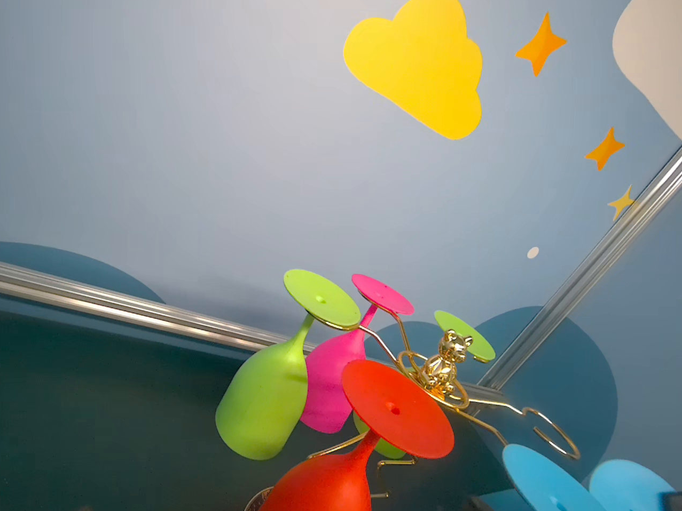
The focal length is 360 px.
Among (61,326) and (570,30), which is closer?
(61,326)

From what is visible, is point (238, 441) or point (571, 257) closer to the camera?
point (238, 441)

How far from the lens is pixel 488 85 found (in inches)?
24.95

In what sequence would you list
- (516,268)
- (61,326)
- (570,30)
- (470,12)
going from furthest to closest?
(516,268)
(570,30)
(470,12)
(61,326)

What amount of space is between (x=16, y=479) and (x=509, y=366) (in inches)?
39.17

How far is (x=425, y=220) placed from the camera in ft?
2.311

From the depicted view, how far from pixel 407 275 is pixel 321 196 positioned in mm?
250

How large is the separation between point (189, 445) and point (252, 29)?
0.510 metres

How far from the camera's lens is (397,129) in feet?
1.999

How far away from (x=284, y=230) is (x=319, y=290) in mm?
308

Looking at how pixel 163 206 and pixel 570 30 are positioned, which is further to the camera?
pixel 570 30

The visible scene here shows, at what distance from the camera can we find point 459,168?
681 millimetres

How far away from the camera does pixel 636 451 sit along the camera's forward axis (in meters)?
0.742

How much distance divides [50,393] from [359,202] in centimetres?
52.7

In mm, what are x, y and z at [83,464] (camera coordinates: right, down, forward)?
(-292, 219, 338)

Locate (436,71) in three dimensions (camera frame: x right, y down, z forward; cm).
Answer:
(12.7, -23.9, 59.3)

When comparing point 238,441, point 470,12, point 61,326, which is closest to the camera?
point 238,441

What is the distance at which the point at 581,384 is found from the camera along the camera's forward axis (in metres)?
0.845

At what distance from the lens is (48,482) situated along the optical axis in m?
0.304

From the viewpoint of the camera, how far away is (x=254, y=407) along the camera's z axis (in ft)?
1.041

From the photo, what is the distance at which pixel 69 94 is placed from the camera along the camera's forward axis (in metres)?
0.430

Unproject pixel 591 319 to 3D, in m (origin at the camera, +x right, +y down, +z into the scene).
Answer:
(0.526, 0.137, 0.878)

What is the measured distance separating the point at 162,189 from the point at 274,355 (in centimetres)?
33.0
